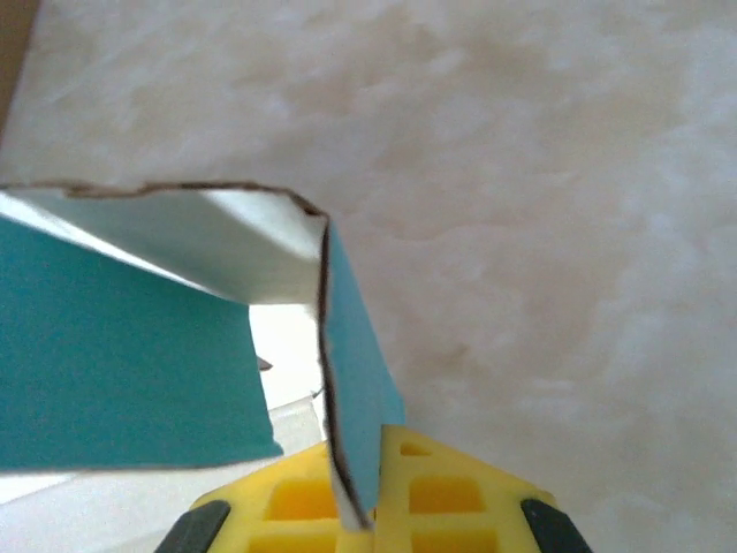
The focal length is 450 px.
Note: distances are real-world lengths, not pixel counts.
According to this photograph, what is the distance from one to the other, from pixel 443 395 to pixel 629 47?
159mm

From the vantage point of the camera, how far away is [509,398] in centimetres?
15.0

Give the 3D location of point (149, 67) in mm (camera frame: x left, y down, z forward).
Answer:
(117, -114, 239)

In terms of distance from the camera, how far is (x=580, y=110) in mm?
178

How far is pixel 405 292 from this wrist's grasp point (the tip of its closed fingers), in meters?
0.084

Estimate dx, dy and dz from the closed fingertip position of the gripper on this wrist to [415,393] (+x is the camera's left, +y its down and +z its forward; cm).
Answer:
(-1.5, 0.3, 6.4)

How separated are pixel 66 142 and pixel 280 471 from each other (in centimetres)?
23.9

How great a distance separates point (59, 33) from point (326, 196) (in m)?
0.212

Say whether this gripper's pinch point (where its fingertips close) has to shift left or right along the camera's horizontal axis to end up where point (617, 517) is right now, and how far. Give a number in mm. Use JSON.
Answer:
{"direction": "right", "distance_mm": 74}

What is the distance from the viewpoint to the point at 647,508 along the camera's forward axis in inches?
5.22

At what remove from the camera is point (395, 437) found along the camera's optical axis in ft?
0.279

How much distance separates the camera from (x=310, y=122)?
0.204 metres

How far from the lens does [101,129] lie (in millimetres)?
231

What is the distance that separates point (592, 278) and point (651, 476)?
0.064m

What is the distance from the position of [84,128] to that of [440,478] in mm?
254

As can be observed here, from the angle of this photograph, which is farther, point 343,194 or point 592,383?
point 343,194

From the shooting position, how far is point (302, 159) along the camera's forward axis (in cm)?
19.9

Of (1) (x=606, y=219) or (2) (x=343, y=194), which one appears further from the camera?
(2) (x=343, y=194)

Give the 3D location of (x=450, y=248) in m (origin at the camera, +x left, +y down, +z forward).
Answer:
(-0.031, -0.013, 0.171)

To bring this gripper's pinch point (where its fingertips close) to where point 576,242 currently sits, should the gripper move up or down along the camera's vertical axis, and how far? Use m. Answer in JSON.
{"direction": "up", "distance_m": 0.049}

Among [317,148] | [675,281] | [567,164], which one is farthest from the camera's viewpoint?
[317,148]

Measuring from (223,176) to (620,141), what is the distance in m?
0.165

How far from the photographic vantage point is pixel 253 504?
0.063 meters

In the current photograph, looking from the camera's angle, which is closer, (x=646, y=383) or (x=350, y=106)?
(x=646, y=383)

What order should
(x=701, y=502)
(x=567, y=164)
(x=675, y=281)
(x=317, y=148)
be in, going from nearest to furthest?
(x=701, y=502), (x=675, y=281), (x=567, y=164), (x=317, y=148)

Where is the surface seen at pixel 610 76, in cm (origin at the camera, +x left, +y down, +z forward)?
(-9.7, -8.2, 18.0)

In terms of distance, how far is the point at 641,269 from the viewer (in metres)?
0.155
